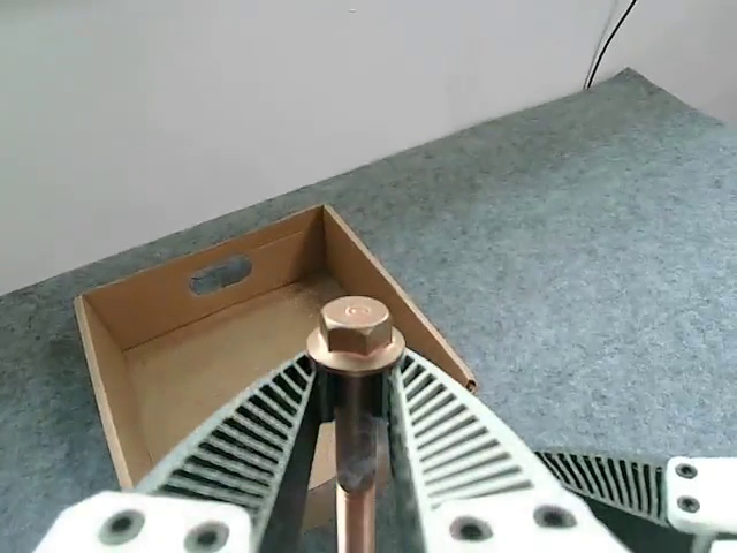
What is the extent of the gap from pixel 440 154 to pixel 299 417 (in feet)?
1.660

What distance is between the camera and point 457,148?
0.580 m

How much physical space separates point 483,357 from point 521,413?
0.047 meters

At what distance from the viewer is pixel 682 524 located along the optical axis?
137 mm

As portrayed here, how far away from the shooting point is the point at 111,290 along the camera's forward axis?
340 mm

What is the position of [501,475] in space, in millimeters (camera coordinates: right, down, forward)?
(21, 31, 81)

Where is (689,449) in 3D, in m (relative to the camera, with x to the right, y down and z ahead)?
(0.200, 0.108, 0.324)

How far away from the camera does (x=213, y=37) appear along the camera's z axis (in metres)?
0.386

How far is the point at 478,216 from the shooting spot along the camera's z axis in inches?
19.42

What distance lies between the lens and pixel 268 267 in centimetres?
40.1

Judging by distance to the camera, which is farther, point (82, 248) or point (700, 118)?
point (700, 118)

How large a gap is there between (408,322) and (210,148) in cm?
23.5

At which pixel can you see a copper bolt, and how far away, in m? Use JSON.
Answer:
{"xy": [355, 381], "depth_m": 0.110}

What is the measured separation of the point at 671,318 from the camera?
1.311ft

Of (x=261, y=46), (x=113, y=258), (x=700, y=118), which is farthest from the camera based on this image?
(x=700, y=118)

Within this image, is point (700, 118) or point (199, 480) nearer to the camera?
point (199, 480)

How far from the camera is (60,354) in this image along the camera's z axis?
0.400 m

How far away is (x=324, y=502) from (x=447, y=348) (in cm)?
10.8
